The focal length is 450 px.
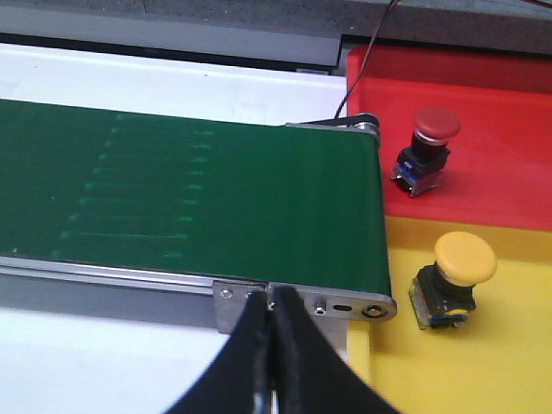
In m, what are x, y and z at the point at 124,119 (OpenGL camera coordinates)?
(-0.122, 0.071, -0.369)

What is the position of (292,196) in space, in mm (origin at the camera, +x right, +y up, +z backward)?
(12, 7, -325)

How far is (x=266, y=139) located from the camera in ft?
1.186

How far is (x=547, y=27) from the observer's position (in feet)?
1.501

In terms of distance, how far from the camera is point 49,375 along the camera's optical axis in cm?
30.7

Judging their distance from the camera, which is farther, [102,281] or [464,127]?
[464,127]

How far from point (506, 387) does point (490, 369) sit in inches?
0.54

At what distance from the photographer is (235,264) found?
0.943ft

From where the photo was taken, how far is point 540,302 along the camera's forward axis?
0.353m

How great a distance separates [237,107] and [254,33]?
0.093 m

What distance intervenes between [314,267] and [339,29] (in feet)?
1.012

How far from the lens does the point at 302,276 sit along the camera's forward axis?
0.283 metres

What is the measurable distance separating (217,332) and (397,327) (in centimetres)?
13.1

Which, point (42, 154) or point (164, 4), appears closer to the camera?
point (42, 154)

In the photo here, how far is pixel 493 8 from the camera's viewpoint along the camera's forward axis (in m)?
0.460

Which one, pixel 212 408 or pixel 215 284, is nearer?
pixel 212 408

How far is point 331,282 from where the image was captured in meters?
0.281

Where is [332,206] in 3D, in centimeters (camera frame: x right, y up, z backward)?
(4.0, 0.1, -32.0)

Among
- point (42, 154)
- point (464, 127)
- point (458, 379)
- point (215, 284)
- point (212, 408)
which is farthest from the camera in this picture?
point (464, 127)

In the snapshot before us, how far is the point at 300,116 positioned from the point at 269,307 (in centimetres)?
40.7

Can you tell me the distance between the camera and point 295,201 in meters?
0.323

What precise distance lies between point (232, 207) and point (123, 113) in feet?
0.444

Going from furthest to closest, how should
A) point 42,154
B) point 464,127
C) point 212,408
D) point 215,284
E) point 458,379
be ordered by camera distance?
1. point 464,127
2. point 42,154
3. point 458,379
4. point 215,284
5. point 212,408
